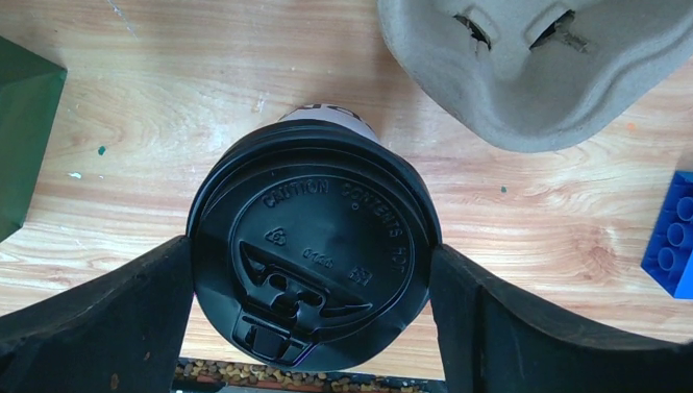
camera-nearest of the point at <153, 265> and the point at <477, 65>	The point at <153, 265>
sensor-to-point at <150, 170> distance	26.0 cm
the point at <134, 122> camera range	24.8 cm
the point at <404, 143>/the point at <256, 293> closer to camera	The point at <256, 293>
sensor-to-point at <135, 224> distance	27.5 cm
